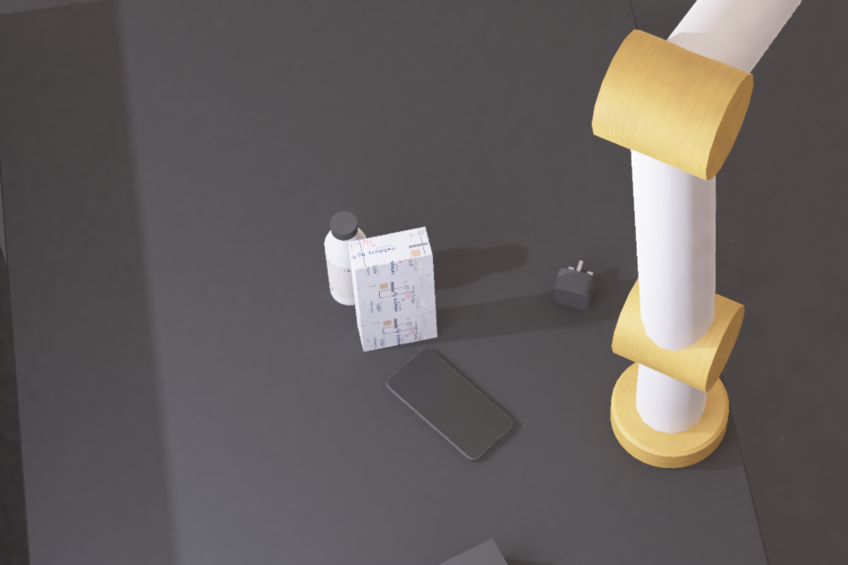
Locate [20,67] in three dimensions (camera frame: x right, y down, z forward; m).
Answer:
(-0.488, -0.260, 3.000)

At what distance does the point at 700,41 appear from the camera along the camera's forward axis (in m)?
2.10

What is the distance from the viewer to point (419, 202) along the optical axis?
2.88 m

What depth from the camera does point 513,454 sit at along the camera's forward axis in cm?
270.6

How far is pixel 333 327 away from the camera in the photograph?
2.80 m

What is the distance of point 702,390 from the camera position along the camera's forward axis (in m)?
2.54

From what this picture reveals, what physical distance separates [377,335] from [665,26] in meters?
1.37

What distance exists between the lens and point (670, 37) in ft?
6.99

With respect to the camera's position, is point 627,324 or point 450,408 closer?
point 627,324

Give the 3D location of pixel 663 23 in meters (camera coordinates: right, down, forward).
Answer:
(0.384, -0.415, 3.972)

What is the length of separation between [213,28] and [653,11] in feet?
3.79

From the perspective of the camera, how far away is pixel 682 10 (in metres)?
3.98

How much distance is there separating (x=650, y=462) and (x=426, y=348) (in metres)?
0.28

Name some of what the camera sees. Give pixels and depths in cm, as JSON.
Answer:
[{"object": "box", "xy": [394, 289], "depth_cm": 267.8}, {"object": "plug", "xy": [574, 287], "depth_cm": 277.2}]

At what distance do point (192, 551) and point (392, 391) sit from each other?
0.934ft

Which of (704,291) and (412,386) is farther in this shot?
(412,386)

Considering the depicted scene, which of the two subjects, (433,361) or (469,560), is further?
(433,361)

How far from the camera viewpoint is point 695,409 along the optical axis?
2646 millimetres
